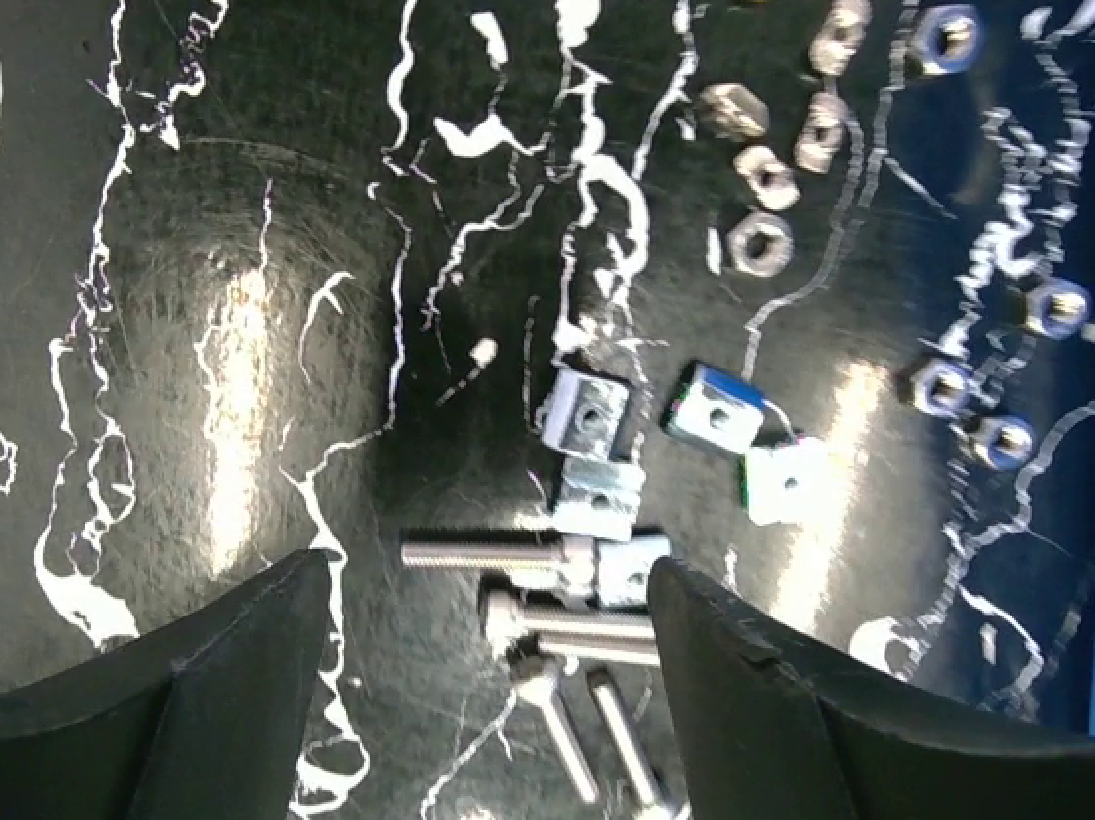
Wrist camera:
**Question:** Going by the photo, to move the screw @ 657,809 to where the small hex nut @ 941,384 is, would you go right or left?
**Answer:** right

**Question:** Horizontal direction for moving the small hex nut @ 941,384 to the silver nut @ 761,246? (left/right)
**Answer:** left

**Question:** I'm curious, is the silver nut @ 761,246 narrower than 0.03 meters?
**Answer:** yes

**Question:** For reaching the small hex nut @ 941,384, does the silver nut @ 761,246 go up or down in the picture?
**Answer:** down

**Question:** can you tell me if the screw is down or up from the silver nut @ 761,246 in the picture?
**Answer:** down

